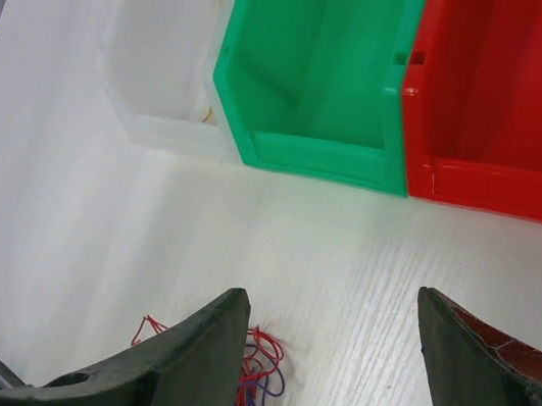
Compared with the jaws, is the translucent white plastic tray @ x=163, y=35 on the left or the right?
left
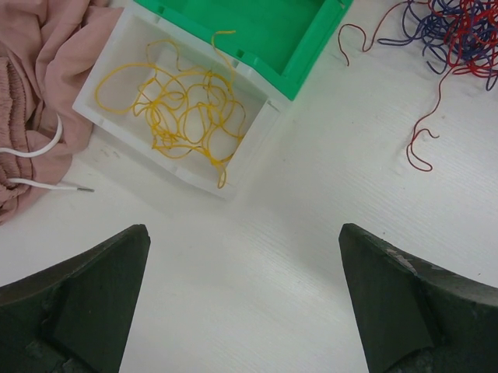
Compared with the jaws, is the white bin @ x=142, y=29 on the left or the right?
left
